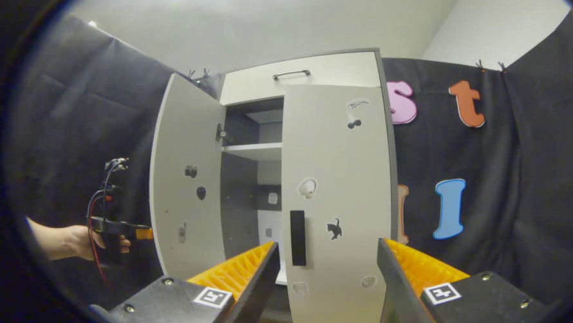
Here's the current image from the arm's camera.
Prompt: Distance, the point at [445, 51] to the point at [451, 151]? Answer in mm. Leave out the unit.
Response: 1754

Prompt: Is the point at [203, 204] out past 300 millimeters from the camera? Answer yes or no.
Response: Yes

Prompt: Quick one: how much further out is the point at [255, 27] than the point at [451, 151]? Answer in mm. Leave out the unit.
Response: 1192

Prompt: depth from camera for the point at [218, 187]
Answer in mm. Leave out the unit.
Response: 605

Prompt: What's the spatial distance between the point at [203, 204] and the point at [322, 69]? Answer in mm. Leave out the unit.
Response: 562

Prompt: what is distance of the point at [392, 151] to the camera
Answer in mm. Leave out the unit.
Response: 451

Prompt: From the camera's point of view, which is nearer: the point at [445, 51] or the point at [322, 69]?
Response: point at [322, 69]

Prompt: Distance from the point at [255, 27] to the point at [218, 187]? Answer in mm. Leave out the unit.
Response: 2228

